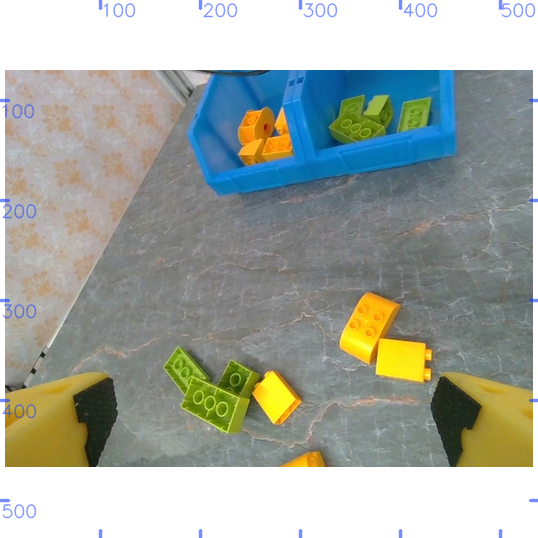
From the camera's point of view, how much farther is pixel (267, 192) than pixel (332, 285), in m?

0.113 metres

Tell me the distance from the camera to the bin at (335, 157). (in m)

0.361 metres

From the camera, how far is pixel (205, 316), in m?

0.417 metres

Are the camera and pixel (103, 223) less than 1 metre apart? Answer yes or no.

yes

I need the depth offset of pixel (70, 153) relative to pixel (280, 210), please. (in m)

0.177 metres

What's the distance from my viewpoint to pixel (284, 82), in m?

0.534 metres

